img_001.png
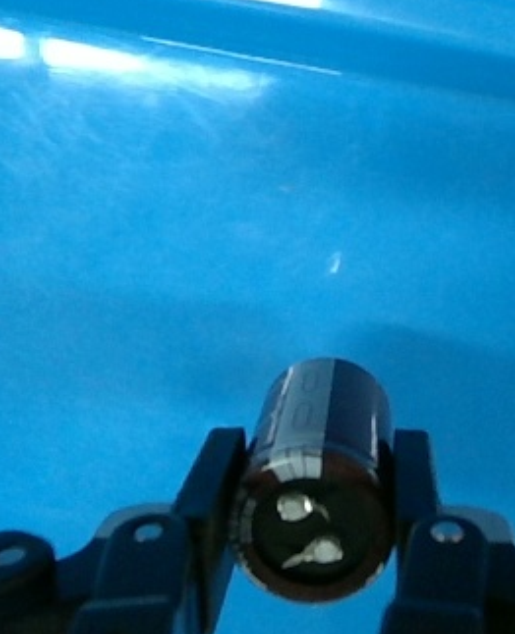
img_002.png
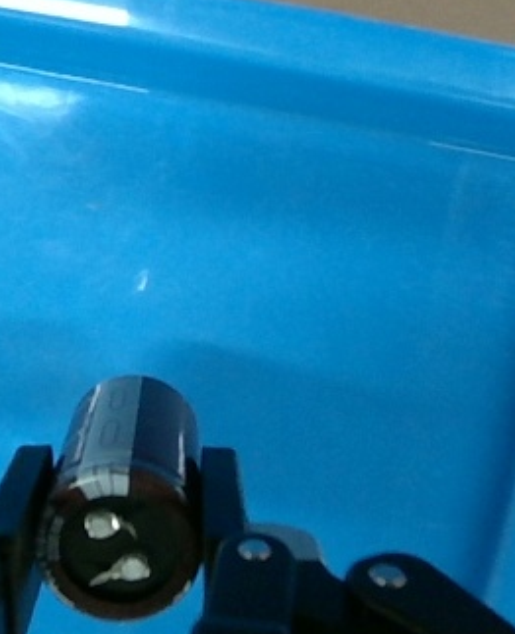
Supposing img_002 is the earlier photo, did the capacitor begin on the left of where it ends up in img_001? yes
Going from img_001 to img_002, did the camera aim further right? yes
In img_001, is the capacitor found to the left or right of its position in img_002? right
